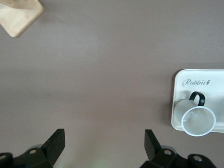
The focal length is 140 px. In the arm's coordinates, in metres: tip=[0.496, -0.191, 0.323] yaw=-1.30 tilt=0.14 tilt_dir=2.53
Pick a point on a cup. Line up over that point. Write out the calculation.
Cup: at (198, 120)
Where the gripper would land: (120, 86)
Error right in the picture: about 0.267 m
Error up in the picture: about -0.112 m
Picture right, in the arm's axes = (cos(yaw), sin(yaw)) = (cos(-1.30), sin(-1.30)) = (0.267, -0.964)
Picture up, in the arm's axes = (-sin(yaw), cos(yaw)) = (0.964, 0.267)
Move = error right * picture right + error up * picture up = 0.267 * (0.267, -0.964) + (-0.112) * (0.964, 0.267) = (-0.037, -0.287) m
Target = tip + move = (0.496, -0.191) + (-0.037, -0.287) = (0.459, -0.478) m
Length of the move = sqrt((-0.037)^2 + (-0.287)^2) = 0.289 m
Lined up before moving (within 0.02 m)? 0.289 >= 0.02, so no
